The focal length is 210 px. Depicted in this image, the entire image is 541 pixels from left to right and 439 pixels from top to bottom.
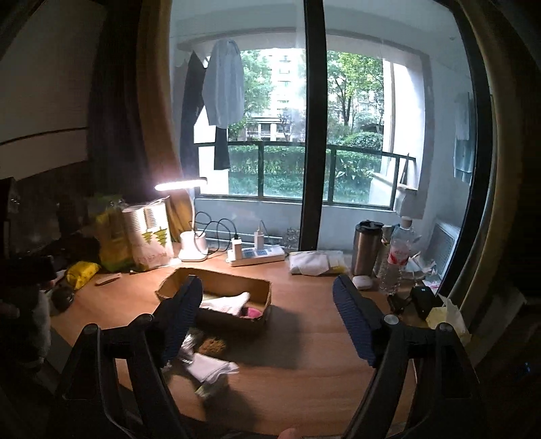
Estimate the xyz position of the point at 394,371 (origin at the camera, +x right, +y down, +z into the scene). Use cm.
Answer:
(4.4, 5.2, 4.7)

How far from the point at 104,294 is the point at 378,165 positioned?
237.9cm

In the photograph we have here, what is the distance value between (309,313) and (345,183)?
6.025 ft

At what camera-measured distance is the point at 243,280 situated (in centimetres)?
50.8

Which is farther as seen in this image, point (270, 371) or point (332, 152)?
point (332, 152)

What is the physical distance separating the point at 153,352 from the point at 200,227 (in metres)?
0.732

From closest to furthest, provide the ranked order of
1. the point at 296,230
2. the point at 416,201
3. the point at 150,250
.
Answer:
1. the point at 150,250
2. the point at 296,230
3. the point at 416,201

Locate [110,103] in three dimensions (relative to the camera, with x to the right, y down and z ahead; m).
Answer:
(-0.576, -0.429, 0.506)

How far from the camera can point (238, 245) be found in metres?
0.652

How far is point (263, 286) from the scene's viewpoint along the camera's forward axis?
1.638 ft

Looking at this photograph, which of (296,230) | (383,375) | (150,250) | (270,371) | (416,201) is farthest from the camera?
(416,201)

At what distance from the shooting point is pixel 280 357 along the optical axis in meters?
0.352

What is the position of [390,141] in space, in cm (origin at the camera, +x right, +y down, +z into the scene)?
(128.1, -82.4, 178.9)

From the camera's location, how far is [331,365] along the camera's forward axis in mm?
324

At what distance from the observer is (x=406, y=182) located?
6.691 feet

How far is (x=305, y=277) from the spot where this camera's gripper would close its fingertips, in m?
0.521

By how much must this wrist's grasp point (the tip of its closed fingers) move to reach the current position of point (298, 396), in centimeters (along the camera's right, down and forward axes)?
(5.4, 27.4, 13.6)

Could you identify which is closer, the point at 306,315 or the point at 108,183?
the point at 306,315

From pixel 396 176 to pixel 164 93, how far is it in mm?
2278

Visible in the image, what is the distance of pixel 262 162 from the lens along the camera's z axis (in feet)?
2.601

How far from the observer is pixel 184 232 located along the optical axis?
0.724 meters

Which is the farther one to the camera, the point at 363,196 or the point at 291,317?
the point at 363,196

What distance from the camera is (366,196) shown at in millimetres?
2077

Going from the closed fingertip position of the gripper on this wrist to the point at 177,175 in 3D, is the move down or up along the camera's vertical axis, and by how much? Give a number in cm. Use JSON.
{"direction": "up", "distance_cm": 19.2}

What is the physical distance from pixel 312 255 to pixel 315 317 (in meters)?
0.243

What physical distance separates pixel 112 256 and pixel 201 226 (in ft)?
1.179

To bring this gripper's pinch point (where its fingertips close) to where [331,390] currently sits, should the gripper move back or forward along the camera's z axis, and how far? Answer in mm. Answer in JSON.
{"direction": "forward", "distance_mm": 141}
